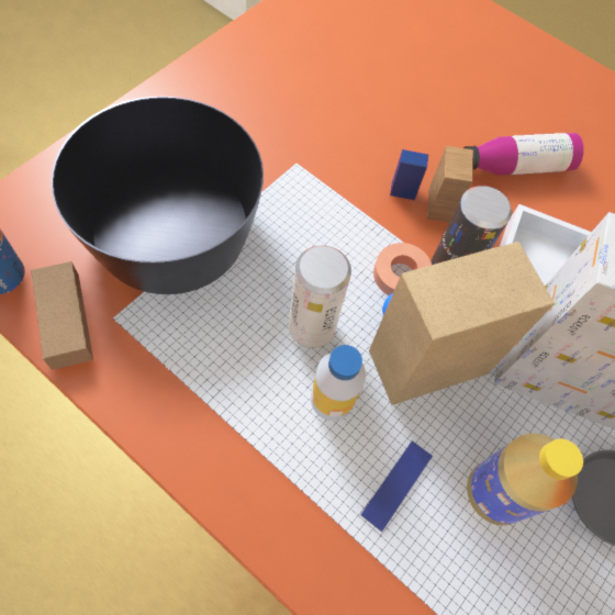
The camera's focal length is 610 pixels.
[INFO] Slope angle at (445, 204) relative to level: 90°
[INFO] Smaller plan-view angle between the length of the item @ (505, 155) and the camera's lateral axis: 8°
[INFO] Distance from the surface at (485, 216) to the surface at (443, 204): 0.137 m
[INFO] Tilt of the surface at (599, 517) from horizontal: 0°
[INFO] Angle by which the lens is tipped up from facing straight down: 27°
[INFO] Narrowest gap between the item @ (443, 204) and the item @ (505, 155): 0.027 m
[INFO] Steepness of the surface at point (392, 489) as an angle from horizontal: 0°
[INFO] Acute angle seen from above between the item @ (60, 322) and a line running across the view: 73°
